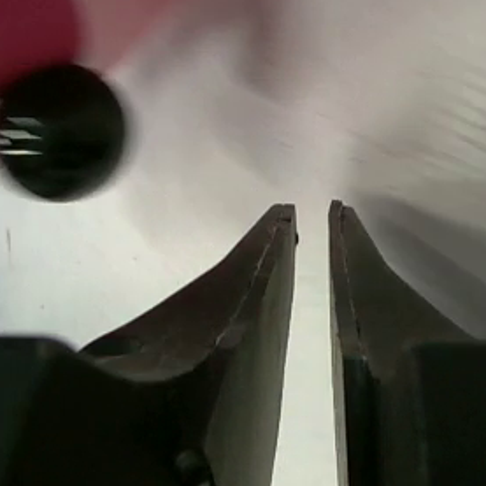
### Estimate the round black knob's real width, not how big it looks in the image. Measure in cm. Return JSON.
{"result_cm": 2.6}

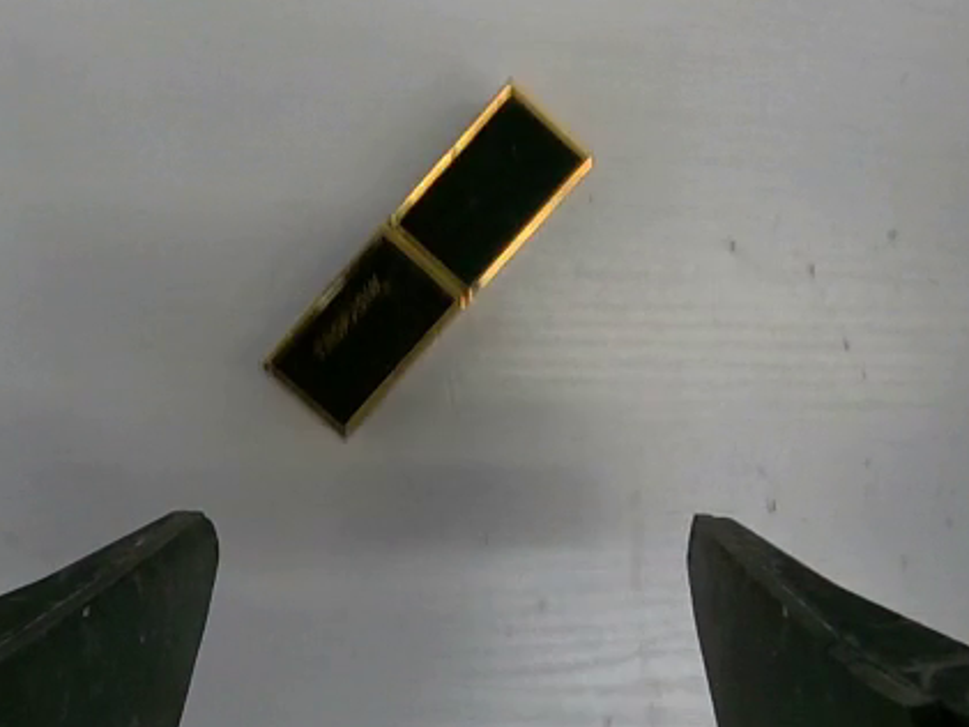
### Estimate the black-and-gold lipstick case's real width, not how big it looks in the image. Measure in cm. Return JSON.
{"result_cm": 2.3}

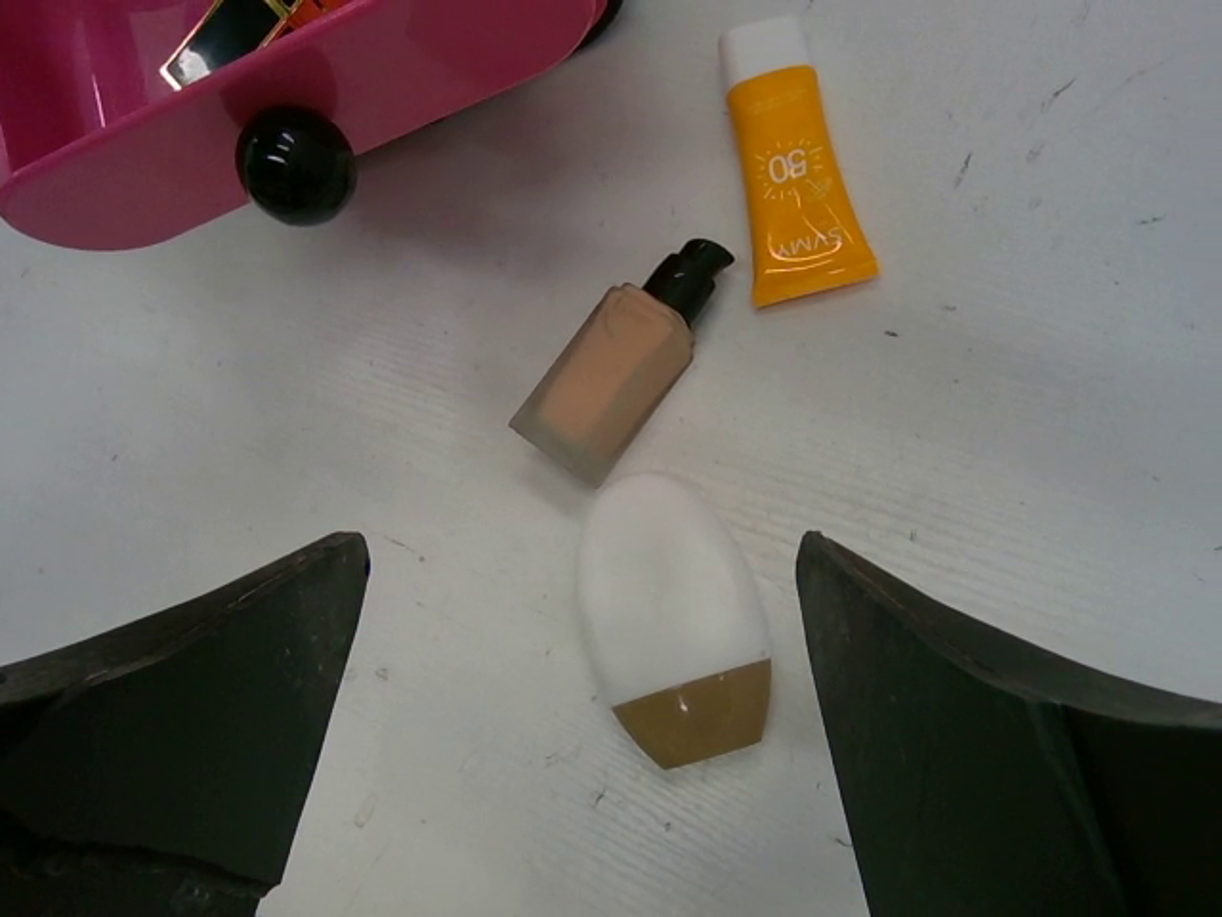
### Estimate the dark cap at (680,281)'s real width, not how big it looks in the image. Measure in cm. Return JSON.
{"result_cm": 2.0}

